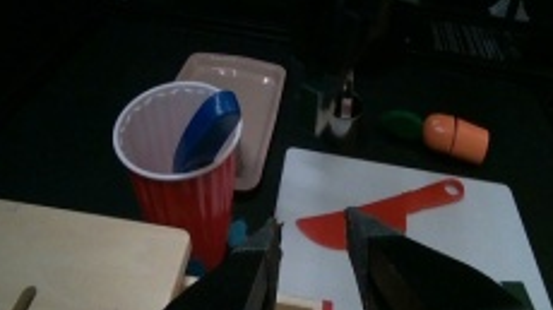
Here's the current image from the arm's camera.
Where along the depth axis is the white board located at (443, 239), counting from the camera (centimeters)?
35.4 centimeters
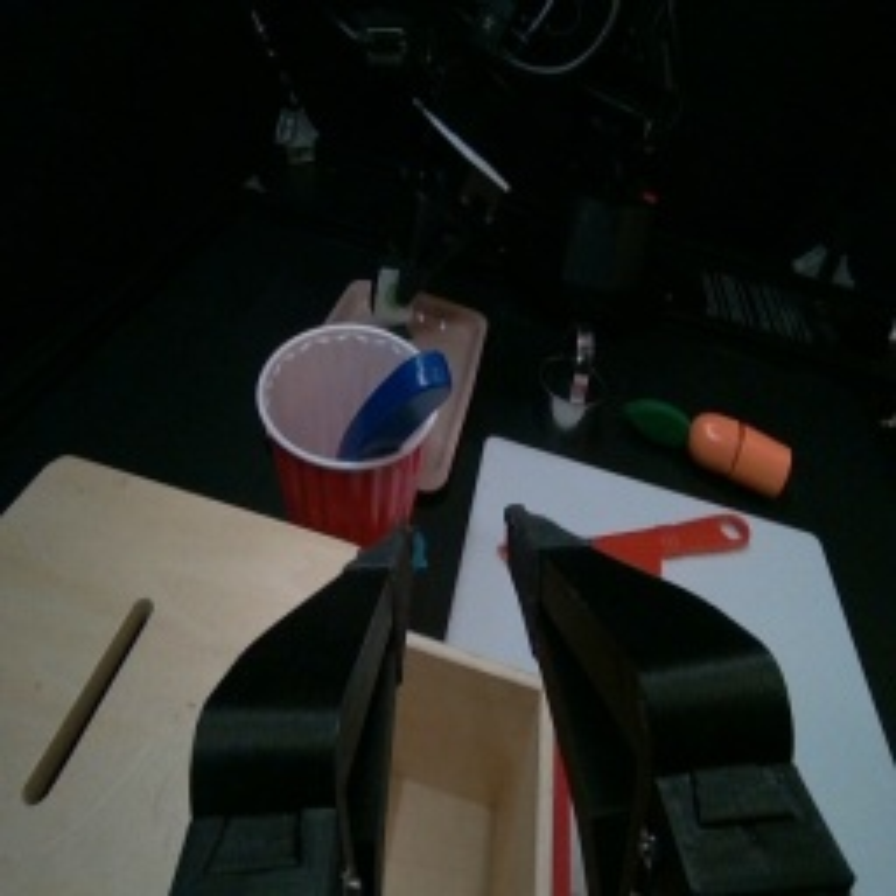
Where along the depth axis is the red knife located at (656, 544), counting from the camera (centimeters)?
36.3 centimeters
